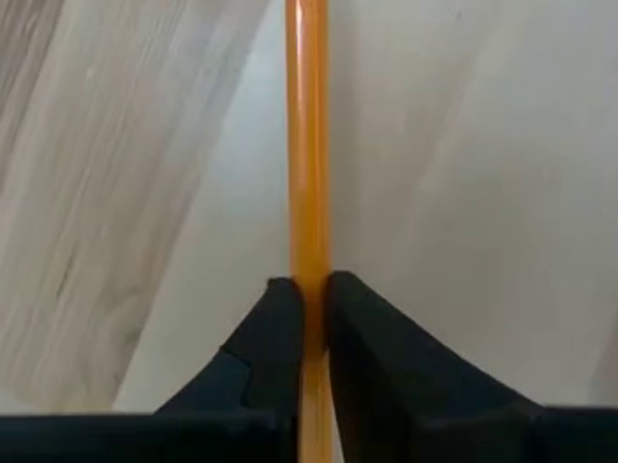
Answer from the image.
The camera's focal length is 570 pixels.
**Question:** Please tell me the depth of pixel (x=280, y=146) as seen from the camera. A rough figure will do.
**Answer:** ~13 centimeters.

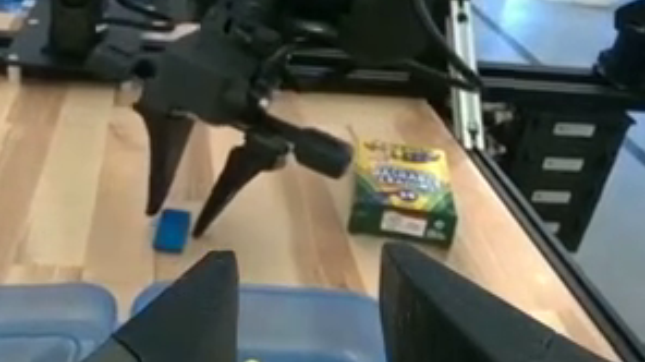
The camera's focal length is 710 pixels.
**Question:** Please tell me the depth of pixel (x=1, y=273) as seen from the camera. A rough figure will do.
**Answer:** ~41 centimeters.

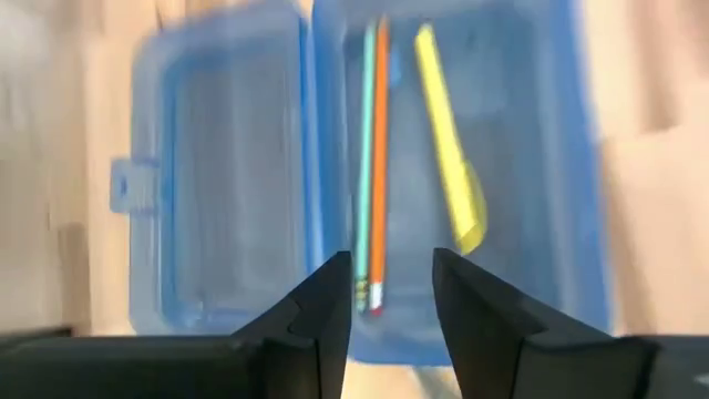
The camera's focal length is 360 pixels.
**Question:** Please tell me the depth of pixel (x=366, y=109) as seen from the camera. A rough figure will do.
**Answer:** ~23 centimeters.

